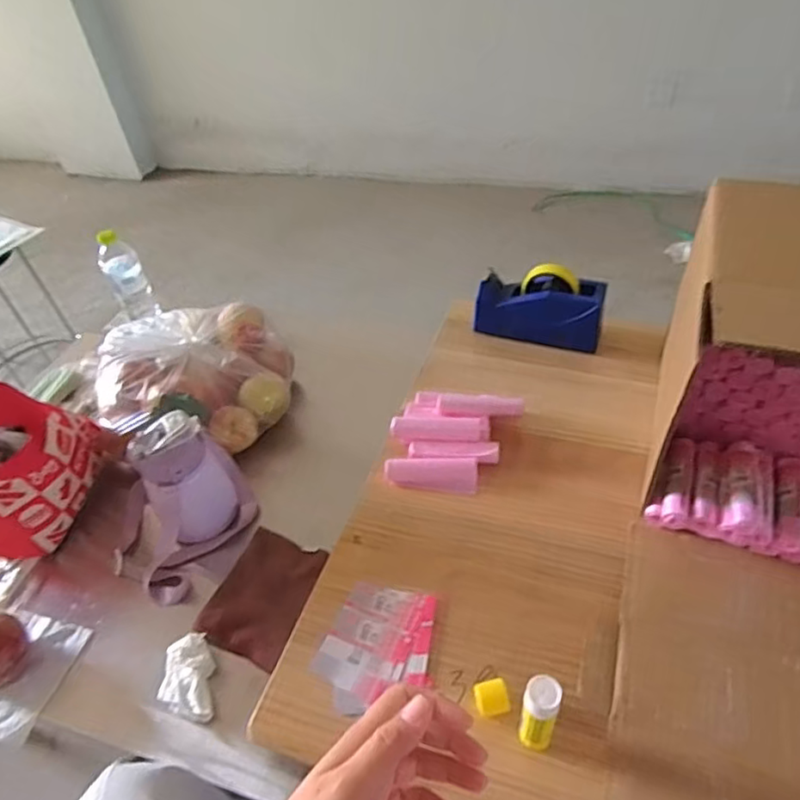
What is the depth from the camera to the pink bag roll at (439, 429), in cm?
81.9
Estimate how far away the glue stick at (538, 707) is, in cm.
53.7
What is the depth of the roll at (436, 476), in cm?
79.4
